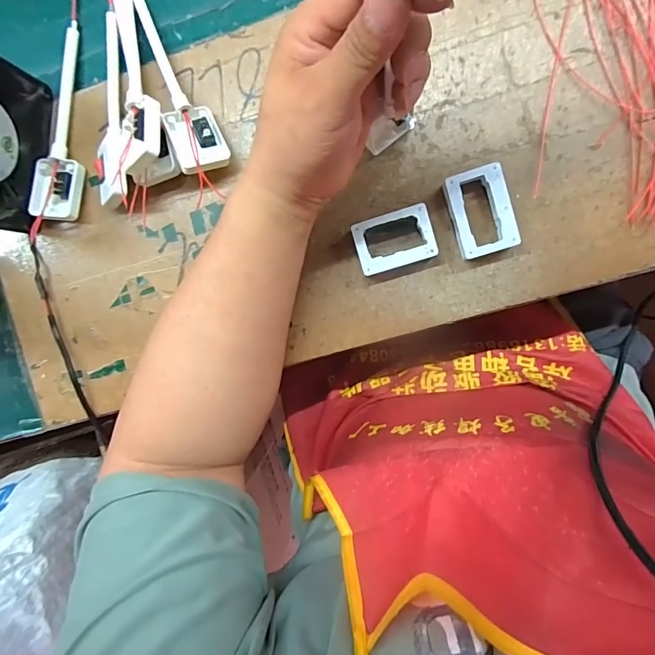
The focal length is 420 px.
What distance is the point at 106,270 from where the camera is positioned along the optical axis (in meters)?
0.36

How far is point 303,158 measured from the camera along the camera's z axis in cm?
22.6

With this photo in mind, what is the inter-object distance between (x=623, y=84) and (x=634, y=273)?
0.13m

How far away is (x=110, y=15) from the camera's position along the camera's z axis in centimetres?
33.0

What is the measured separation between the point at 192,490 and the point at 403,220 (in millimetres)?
233

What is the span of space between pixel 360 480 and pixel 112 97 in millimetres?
345

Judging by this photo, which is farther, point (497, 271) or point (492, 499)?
point (497, 271)

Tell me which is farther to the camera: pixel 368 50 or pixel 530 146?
pixel 530 146

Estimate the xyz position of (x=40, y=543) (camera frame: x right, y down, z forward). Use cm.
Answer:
(-23.4, 17.6, 35.0)

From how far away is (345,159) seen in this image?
0.24 meters

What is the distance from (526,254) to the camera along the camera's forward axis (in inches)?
12.42

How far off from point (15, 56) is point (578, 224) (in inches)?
18.15

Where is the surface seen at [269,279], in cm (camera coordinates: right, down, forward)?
(-3.7, -3.1, 27.2)

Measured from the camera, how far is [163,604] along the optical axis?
8.74 inches

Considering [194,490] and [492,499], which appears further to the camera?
[194,490]

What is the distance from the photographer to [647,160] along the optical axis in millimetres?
298

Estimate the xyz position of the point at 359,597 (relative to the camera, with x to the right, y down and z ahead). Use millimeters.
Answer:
(17, 148, 235)

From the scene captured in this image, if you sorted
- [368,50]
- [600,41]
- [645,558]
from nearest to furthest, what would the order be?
[368,50] < [645,558] < [600,41]

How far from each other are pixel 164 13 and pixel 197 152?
0.12m

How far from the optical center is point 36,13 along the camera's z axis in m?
0.34

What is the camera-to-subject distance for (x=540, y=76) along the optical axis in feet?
0.99

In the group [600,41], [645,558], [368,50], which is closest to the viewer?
[368,50]

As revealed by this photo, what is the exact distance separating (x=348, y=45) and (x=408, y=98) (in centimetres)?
5.1
